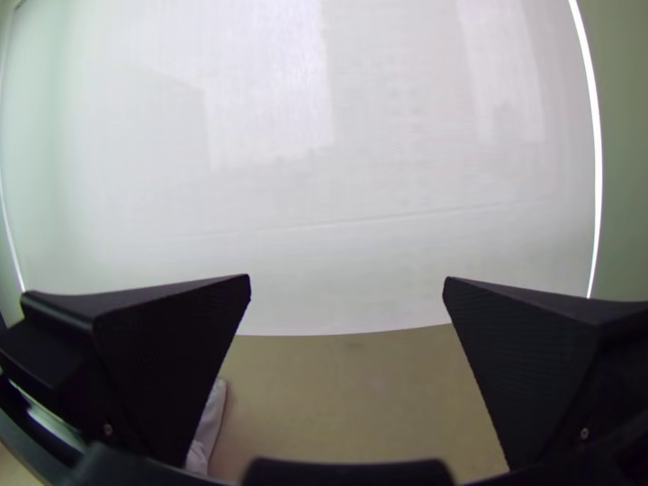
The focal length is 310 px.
1. What distance is point (178, 189) from the camera at?
a) 34 inches
b) 74 inches
c) 23 inches
d) 50 inches
c)
2. What distance is point (602, 271) from the camera at?
a) 21 inches
b) 13 inches
a)
3. What distance is point (343, 401) from the camera at?
a) 26 inches
b) 16 inches
c) 6 inches
d) 10 inches
b)
4. What distance is point (536, 104) from the camera at?
a) 18 inches
b) 5 inches
c) 9 inches
d) 34 inches
a)
5. What distance is point (407, 118) from the camera at?
a) 11 inches
b) 20 inches
b)
6. What distance is point (272, 303) from the camera at?
a) 60 inches
b) 96 inches
c) 38 inches
d) 24 inches
d)
7. Does point (266, 371) fall at a range of less than 30 inches from the camera?
a) No
b) Yes
b)
